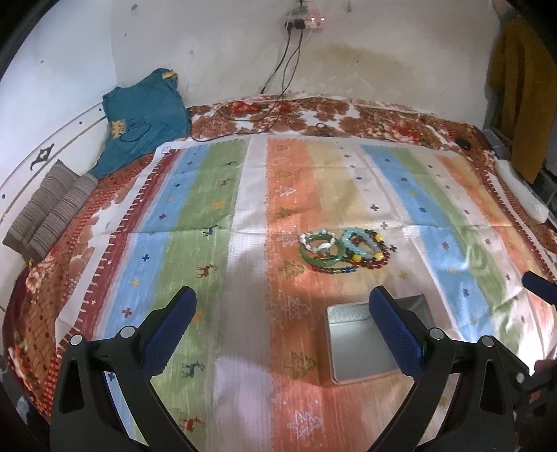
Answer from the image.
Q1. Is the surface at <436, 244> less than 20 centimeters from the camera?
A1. no

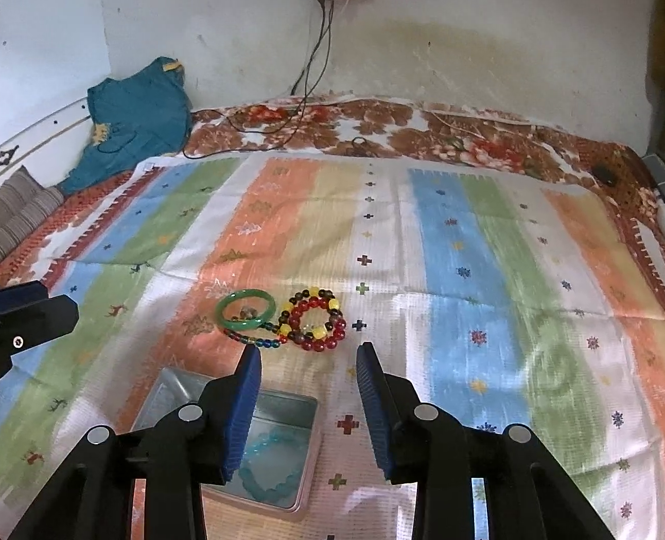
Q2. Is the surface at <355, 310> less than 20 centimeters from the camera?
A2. no

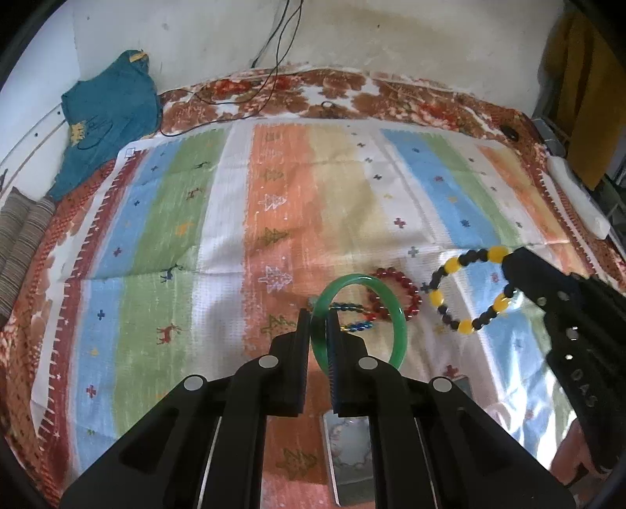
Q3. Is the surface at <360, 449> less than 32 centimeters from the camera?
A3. yes

